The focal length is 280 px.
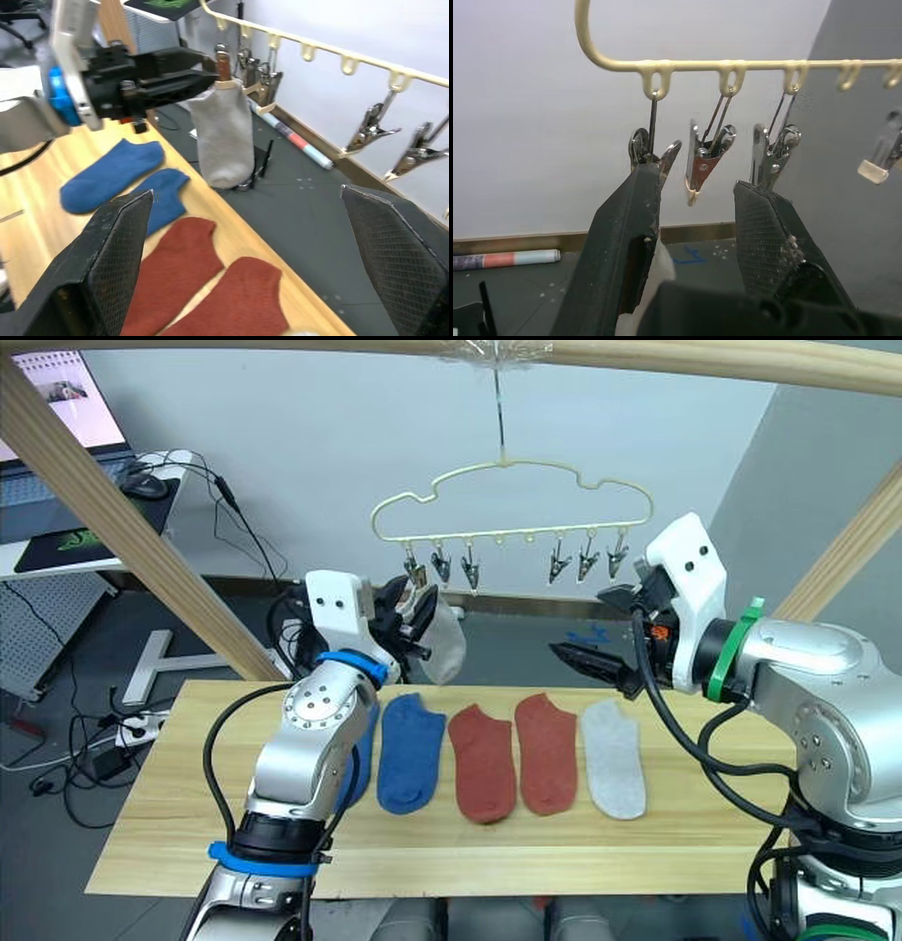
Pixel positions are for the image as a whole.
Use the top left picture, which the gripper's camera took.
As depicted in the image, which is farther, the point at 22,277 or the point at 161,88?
the point at 22,277

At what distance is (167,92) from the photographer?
0.233m

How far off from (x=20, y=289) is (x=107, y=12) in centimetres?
43.1

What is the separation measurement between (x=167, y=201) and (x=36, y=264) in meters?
0.196

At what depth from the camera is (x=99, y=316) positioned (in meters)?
0.062

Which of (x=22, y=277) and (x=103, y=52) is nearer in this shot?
(x=103, y=52)

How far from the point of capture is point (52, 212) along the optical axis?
1.391 feet

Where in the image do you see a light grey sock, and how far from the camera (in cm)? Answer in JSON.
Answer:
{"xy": [224, 133], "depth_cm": 35.2}

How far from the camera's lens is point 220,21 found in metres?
0.268

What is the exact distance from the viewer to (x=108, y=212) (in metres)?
0.077

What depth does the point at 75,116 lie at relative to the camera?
23.0 centimetres

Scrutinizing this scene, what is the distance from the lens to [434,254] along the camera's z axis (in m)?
0.060

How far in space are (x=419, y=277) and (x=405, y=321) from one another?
1.4cm

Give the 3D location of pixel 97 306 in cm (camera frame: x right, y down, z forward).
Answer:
(-2.9, 3.2, 6.1)

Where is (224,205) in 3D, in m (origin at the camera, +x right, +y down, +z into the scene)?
(0.000, 0.062, 0.420)

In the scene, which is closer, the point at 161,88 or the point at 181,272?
the point at 161,88

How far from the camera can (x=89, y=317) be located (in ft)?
0.202

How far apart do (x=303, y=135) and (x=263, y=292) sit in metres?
1.075
